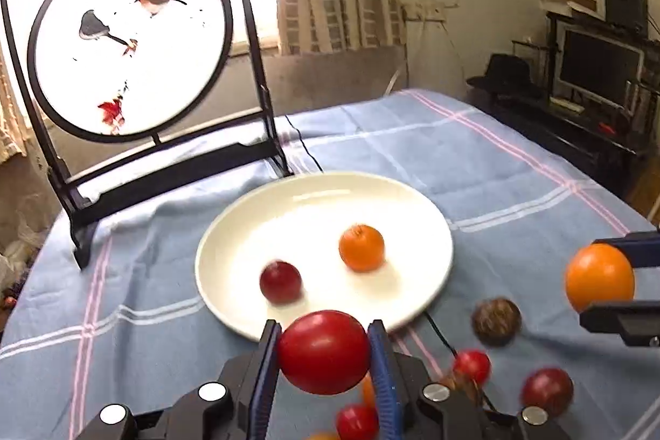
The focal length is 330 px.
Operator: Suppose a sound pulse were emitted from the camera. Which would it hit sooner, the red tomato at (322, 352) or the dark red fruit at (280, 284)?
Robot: The red tomato
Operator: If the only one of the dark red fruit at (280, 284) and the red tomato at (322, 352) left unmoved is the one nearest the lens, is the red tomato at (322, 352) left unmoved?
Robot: Yes
